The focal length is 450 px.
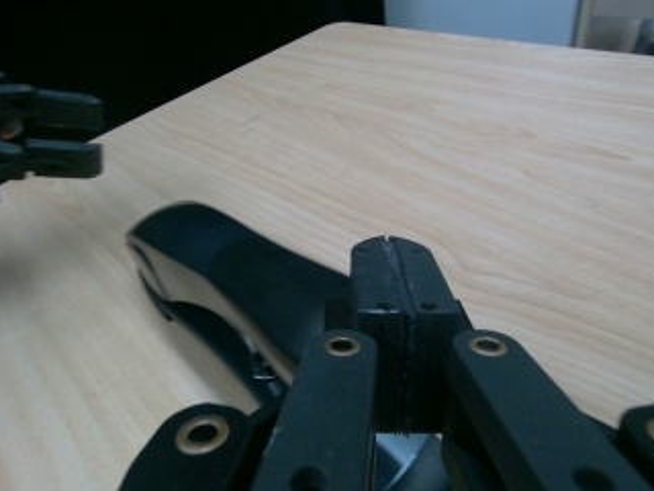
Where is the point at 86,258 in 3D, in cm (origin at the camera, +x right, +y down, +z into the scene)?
(-18.4, 1.0, 35.0)

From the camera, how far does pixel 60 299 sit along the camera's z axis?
0.318m

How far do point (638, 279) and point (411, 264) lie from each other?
20.9 cm

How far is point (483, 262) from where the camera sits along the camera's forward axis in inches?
10.48

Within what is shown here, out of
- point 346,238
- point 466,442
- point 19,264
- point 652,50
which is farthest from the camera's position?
point 652,50

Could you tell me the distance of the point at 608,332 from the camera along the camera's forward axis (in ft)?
0.707

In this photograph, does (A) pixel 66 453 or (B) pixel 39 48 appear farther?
(B) pixel 39 48

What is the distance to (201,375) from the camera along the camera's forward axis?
0.246 metres

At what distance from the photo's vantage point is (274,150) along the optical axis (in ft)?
1.377

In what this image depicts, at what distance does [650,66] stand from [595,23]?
3.633ft

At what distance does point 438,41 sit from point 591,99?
0.234 meters

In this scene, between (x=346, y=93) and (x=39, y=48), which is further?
(x=39, y=48)

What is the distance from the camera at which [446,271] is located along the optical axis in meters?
0.267

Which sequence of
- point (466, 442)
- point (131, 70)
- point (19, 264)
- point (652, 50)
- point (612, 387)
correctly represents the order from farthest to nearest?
point (652, 50), point (131, 70), point (19, 264), point (612, 387), point (466, 442)

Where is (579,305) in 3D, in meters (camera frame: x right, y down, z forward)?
(0.135, 0.032, 0.230)

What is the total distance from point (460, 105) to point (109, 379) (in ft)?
1.195

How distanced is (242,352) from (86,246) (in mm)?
206

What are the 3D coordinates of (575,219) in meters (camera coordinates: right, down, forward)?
(0.160, -0.016, 0.278)

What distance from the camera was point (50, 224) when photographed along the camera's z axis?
0.398 meters

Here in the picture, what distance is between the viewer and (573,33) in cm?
127.8

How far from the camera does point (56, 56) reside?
90.5cm

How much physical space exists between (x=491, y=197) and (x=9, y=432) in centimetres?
32.2

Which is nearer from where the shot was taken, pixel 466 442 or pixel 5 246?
pixel 466 442
